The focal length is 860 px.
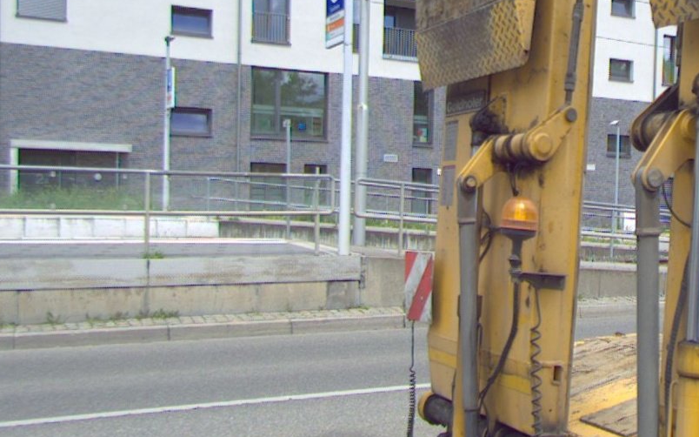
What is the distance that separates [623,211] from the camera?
2067 millimetres

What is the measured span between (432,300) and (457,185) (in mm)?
521

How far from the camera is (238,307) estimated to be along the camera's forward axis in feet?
32.6

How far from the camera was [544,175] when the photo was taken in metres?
2.89

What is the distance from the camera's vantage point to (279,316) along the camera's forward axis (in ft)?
32.1

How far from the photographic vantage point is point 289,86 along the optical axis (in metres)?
37.8

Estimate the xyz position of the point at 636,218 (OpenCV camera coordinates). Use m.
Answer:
(0.72, 0.00, 2.08)

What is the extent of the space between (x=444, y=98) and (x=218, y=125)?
96.2 feet

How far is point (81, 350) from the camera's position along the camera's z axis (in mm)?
8413

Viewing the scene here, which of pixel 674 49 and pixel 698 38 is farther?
pixel 674 49

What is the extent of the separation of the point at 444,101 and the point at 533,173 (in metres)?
0.64

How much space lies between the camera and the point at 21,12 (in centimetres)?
2996

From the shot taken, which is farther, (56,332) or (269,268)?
(269,268)

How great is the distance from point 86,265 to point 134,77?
22583mm

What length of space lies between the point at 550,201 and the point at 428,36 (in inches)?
32.3

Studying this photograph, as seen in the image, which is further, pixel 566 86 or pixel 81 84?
pixel 81 84

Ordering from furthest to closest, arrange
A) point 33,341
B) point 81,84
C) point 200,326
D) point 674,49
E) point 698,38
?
1. point 81,84
2. point 200,326
3. point 33,341
4. point 674,49
5. point 698,38

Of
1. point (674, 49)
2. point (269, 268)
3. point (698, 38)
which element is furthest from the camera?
point (269, 268)

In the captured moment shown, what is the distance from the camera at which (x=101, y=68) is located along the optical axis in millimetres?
30844

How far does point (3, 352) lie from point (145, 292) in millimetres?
1881

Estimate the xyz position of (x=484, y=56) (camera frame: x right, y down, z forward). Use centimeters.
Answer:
(50, -57, 312)

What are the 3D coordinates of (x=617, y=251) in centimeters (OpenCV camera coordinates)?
(66, 8, 204)

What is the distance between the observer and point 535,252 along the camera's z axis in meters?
2.89
